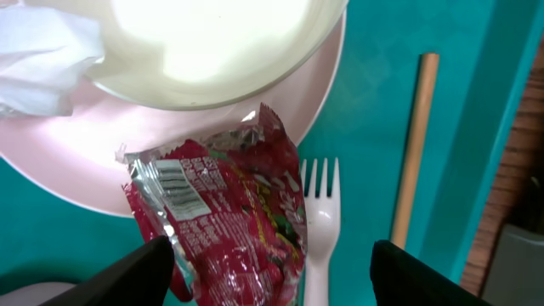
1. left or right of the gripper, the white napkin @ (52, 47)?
I'd say left.
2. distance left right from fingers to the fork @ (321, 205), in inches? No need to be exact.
My estimate is 1 inch to the right.
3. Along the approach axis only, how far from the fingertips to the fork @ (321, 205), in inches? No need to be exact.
2 inches forward.
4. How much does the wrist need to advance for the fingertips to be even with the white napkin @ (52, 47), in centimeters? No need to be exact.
2 centimeters along the approach axis.
